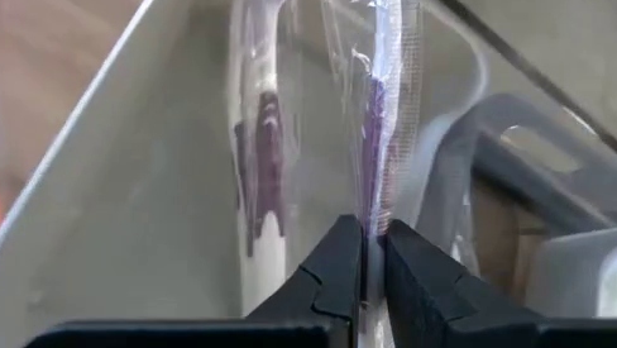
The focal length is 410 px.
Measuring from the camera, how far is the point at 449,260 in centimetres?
7.9

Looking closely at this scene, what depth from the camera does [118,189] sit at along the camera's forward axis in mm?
187

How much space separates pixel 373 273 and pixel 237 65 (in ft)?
0.499

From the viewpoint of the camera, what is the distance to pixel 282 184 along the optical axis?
0.213 meters

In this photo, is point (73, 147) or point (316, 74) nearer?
point (73, 147)

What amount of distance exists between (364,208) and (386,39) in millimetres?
41

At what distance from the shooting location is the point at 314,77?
0.726ft

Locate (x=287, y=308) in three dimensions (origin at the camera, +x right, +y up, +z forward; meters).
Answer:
(-0.003, -0.020, 0.062)

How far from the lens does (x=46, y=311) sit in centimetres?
17.1

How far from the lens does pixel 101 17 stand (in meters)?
0.199

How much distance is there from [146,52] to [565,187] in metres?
0.253

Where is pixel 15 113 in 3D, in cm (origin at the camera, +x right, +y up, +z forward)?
(-12.4, 2.6, 17.9)

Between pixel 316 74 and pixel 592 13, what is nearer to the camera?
pixel 316 74

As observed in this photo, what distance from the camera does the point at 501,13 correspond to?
1.617 m

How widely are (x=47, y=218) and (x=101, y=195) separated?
0.072 feet

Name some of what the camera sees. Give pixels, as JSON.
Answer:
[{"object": "similar purple brush", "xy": [261, 148]}]

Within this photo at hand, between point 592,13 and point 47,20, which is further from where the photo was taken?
point 592,13

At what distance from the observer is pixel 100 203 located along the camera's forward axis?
183 mm
